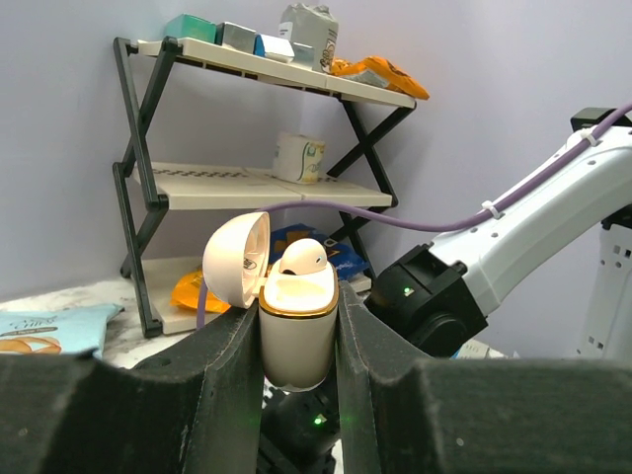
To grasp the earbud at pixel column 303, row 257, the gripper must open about 1.5cm.
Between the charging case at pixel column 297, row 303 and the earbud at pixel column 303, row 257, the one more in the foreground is the charging case.
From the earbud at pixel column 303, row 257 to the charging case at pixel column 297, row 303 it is 2.5cm.
